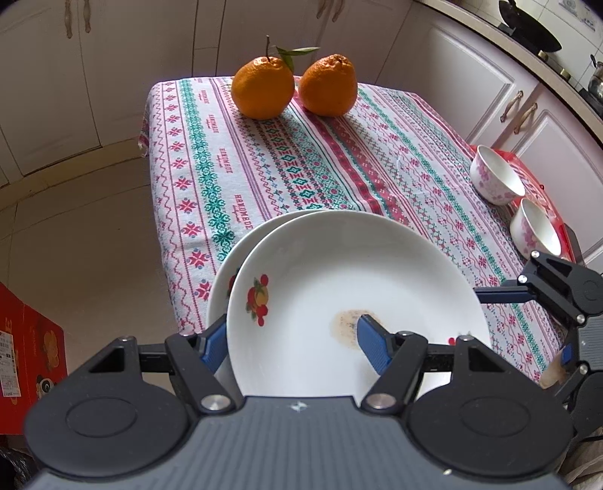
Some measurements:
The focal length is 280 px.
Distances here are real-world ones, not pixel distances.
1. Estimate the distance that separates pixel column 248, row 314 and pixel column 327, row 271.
6 centimeters
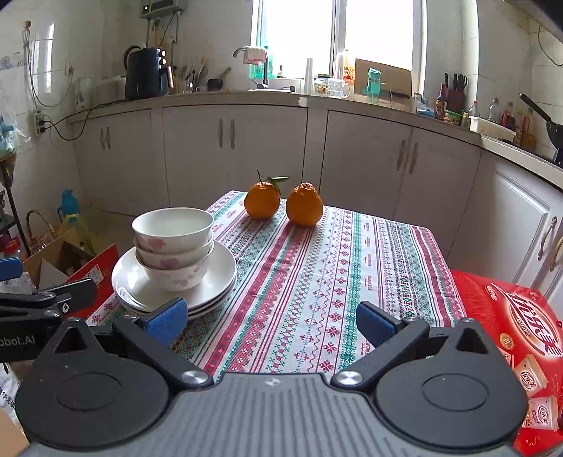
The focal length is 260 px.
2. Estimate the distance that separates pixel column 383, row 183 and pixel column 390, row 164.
10 centimeters
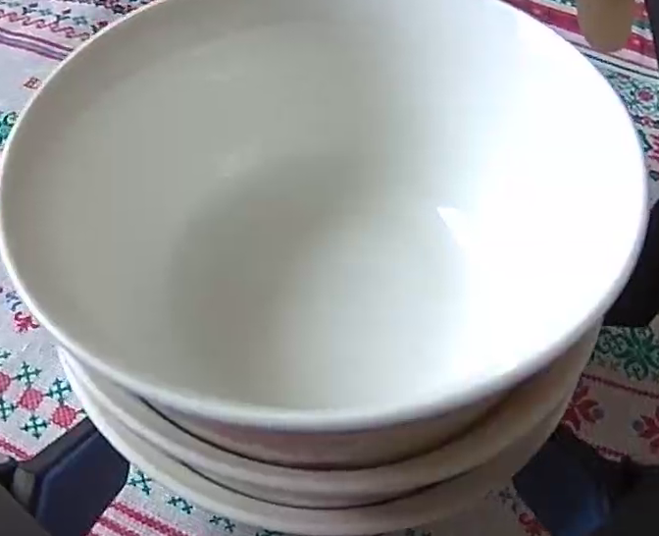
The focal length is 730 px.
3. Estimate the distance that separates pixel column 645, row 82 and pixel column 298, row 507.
24 centimeters
